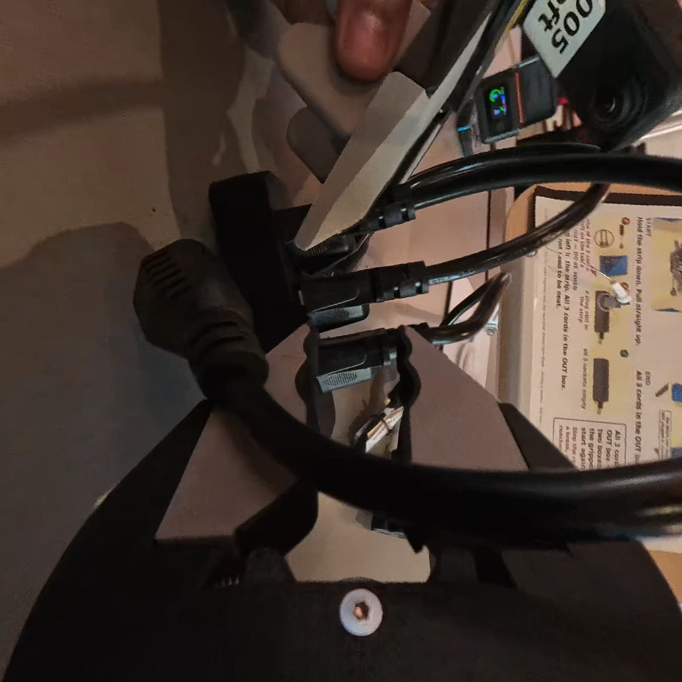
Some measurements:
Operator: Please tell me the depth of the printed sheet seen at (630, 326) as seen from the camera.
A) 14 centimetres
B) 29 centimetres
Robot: B) 29 centimetres
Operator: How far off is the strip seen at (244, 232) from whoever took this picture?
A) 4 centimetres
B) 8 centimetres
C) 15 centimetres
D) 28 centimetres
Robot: C) 15 centimetres
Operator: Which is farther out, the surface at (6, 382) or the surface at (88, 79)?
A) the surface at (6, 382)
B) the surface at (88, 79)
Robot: B) the surface at (88, 79)
